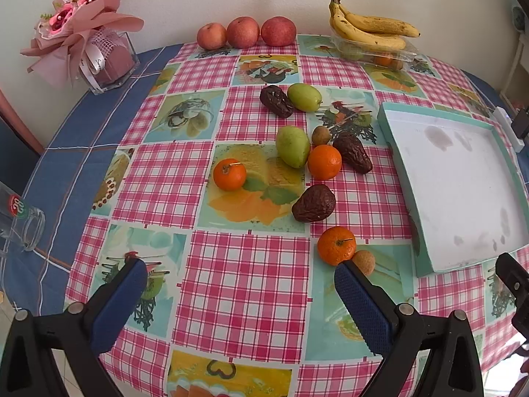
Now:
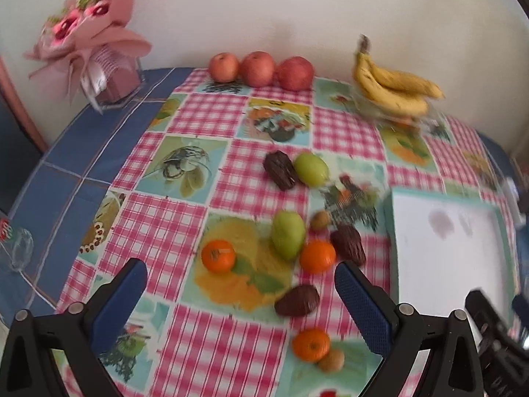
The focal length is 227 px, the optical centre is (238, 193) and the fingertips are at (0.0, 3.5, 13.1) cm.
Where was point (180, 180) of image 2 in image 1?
[185, 126]
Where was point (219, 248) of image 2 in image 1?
[229, 163]
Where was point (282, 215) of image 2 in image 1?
[285, 129]
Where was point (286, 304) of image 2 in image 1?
[304, 206]
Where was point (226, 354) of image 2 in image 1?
[250, 274]
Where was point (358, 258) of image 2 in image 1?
[363, 162]
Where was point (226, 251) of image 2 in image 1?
[236, 164]
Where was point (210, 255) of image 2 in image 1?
[222, 170]
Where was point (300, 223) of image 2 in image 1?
[302, 133]
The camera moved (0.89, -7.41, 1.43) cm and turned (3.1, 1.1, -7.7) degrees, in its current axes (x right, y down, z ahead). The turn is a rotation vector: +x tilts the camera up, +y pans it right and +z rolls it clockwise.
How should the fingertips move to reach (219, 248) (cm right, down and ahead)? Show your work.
Match in image 1: (229, 163)
Lens distortion: small
With the camera's turn undone = (229, 163) rotated by (-3.1, -1.1, 7.7) degrees = (228, 174)
Shift in y = 174 - 248 = -74 px
Pixels from centre = 174 - 193 = -19 px
Depth = (focal length * move down - pixels from centre * move ahead) / shift = (227 * (-7.41) - (-19) * 1.43) / (-74) = (-1682.07 - (-27.17)) / (-74) = -1654.9 / (-74) = 22.4 cm
Right of the camera ≈ -2.0 cm
Down from the camera ≈ 5.6 cm
From the fingertips = (right, down, depth) - fingertips = (-2.0, 5.6, 22.4) - (0.0, 3.5, 13.1) = (-2.0, 2.1, 9.3) cm
Is that point where the fingertips would close? no
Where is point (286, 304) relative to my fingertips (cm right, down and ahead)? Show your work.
Match in image 1: (304, 206)
Lens distortion: too large to triangulate
Depth by eye ≈ 19.1 cm
Right of the camera ≈ 4.5 cm
Down from the camera ≈ 10.4 cm
From the fingertips = (right, down, depth) - fingertips = (4.5, 10.4, 19.1) - (0.0, 3.5, 13.1) = (4.5, 6.9, 6.0) cm
Is that point where the fingertips would close? no
